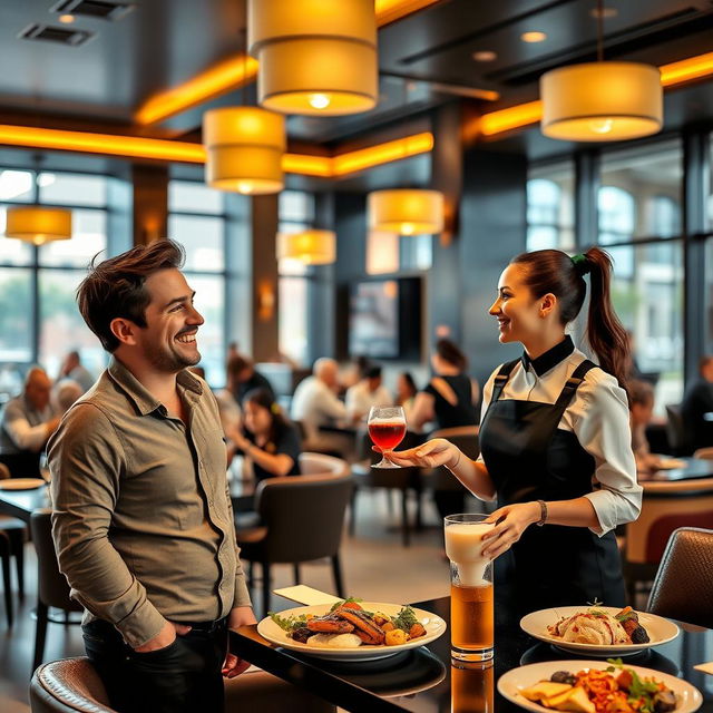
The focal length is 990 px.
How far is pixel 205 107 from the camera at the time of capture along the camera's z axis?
920 centimetres

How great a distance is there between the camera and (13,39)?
7621 millimetres

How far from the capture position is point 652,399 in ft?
18.8

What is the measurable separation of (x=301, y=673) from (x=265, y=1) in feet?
10.3

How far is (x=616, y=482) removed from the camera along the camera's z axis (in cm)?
226

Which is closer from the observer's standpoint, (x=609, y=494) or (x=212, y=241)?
(x=609, y=494)

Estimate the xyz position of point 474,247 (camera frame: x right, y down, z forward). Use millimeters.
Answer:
(1163, -1074, 9836)

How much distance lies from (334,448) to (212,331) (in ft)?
17.1

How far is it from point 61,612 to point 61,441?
3377 mm

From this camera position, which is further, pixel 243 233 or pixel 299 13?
pixel 243 233

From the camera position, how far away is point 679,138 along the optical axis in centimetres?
949

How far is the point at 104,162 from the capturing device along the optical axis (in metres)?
11.2

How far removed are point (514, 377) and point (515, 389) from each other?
4 centimetres

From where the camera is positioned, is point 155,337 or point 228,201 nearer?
point 155,337

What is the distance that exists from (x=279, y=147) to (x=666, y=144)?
4.88m

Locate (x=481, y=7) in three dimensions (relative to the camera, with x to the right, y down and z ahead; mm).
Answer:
(791, -2205, 6277)

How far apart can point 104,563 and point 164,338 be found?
1.53 ft

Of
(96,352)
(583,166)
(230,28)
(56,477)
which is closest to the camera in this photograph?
(56,477)

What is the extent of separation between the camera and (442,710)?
1.55 meters

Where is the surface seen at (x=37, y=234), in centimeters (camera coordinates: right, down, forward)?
(-297, -113, 925)

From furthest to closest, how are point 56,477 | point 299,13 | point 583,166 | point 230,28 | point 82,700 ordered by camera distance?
1. point 583,166
2. point 230,28
3. point 299,13
4. point 56,477
5. point 82,700

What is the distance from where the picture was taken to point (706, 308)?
9.50 meters

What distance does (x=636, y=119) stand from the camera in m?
5.06
